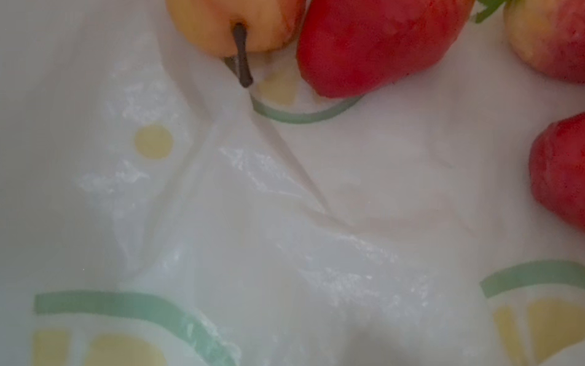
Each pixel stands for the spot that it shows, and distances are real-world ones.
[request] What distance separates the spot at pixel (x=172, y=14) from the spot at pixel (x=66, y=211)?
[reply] 8.2 cm
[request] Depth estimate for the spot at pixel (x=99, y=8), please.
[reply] 20.5 cm
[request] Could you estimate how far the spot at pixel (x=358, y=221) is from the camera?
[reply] 15.7 cm
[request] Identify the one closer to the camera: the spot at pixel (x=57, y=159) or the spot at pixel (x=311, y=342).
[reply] the spot at pixel (x=311, y=342)
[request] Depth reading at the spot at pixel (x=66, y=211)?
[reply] 17.3 cm
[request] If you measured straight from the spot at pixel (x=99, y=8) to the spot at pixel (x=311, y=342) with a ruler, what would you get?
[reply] 16.4 cm
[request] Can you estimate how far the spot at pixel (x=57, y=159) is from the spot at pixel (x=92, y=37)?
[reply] 5.4 cm
